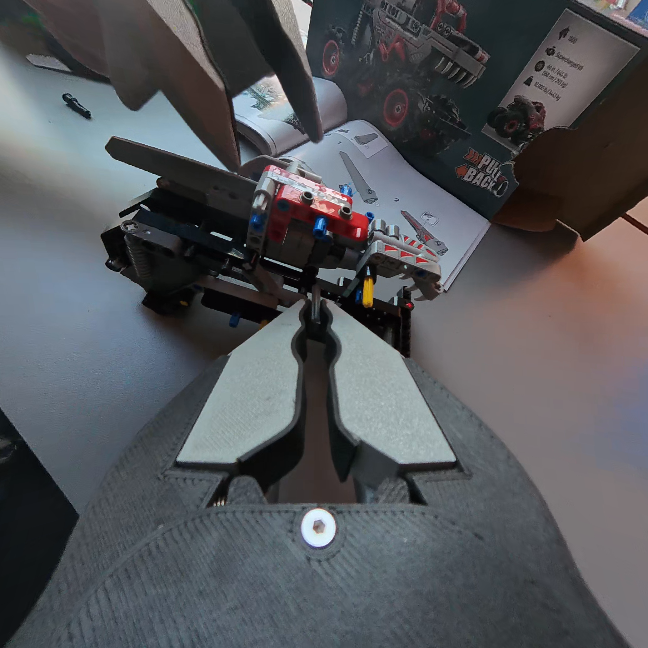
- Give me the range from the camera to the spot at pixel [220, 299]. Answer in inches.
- Approx. 6.0 in
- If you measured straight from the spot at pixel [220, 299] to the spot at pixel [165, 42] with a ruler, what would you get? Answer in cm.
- Approx. 9.8 cm
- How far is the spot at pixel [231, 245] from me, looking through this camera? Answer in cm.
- Approx. 13.2 cm
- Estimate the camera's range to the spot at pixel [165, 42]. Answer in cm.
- Approx. 9.7 cm
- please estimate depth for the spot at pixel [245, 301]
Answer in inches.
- Approx. 6.0 in
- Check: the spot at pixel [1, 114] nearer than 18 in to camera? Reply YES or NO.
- YES
